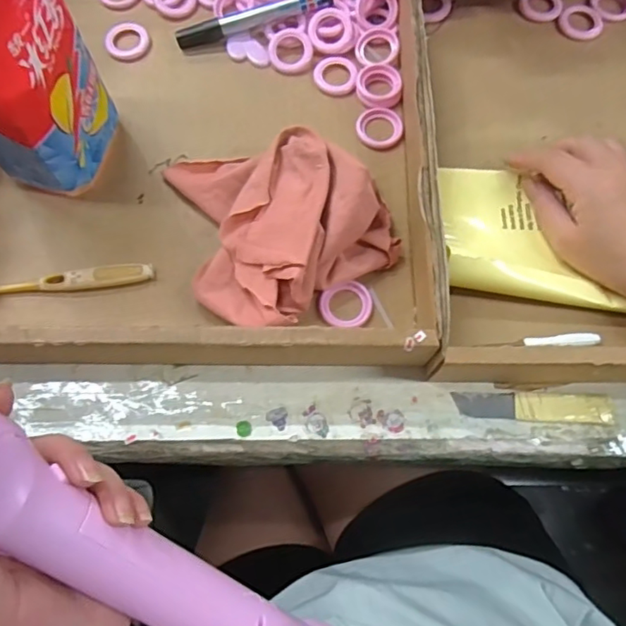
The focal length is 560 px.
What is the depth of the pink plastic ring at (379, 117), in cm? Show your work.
Endpoints: (355, 129), (403, 129)
True size ≈ 3.9 cm
Apparent size = 403 - 355 = 48 px
Distance from the camera = focal length × true size / apparent size = 560 × 3.9 / 48 = 45.5 cm
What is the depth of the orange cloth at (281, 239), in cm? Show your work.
Endpoints: (194, 290), (393, 226)
True size ≈ 15.0 cm
Apparent size = √((393 - 194)² + (290 - 226)²) = 209 px
Distance from the camera = focal length × true size / apparent size = 560 × 15.0 / 209 = 40.2 cm
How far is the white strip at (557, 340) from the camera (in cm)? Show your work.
Endpoints: (522, 340), (601, 339)
True size ≈ 5.6 cm
Apparent size = √((601 - 522)² + (340 - 339)²) = 79 px
Distance from the camera = focal length × true size / apparent size = 560 × 5.6 / 79 = 39.7 cm
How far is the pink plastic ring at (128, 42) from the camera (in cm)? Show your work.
Endpoints: (104, 42), (151, 42)
True size ≈ 4.1 cm
Apparent size = 151 - 104 = 47 px
Distance from the camera = focal length × true size / apparent size = 560 × 4.1 / 47 = 48.9 cm
